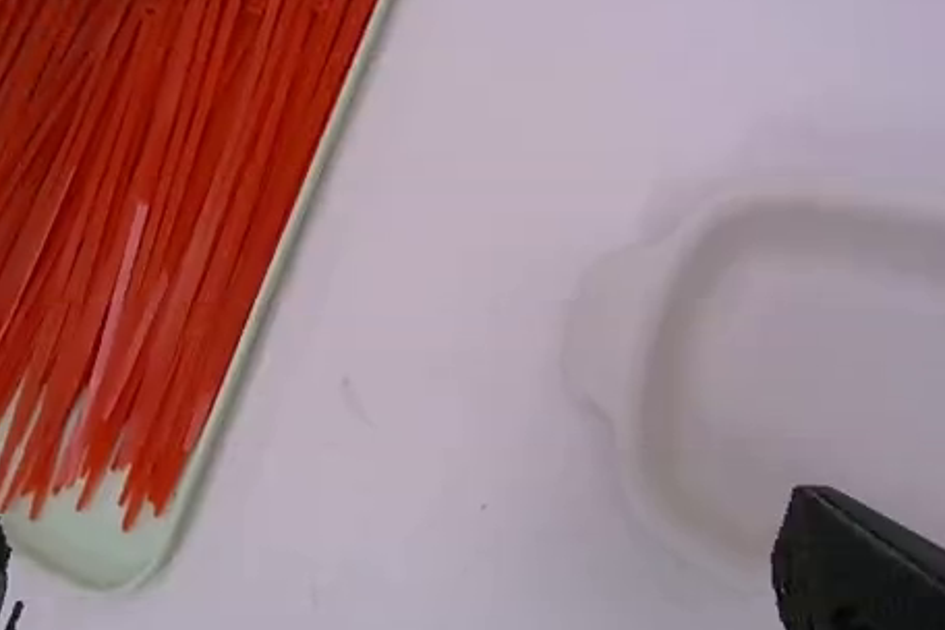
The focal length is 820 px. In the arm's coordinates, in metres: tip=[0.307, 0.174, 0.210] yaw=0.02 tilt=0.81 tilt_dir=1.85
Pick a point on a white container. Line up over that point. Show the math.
White container: at (635, 336)
Where the gripper would land: (563, 517)
Gap right in the image ~ 0.033 m
Gap up in the image ~ 0.061 m
Image right, in the arm's axes = (cos(yaw), sin(yaw)) = (cos(0.02), sin(0.02)) = (1.000, 0.020)
Image up, in the arm's axes = (-sin(yaw), cos(yaw)) = (-0.020, 1.000)
Move = gap right * image right + gap up * image up = 0.033 * (1.000, 0.020) + 0.061 * (-0.020, 1.000) = (0.032, 0.062) m
Goal = tip + move = (0.307, 0.174) + (0.032, 0.062) = (0.339, 0.236) m
Length of the move = sqrt(0.032**2 + 0.062**2) = 0.070 m
Already lined up (within 0.02 m)? 0.070 >= 0.02, so no
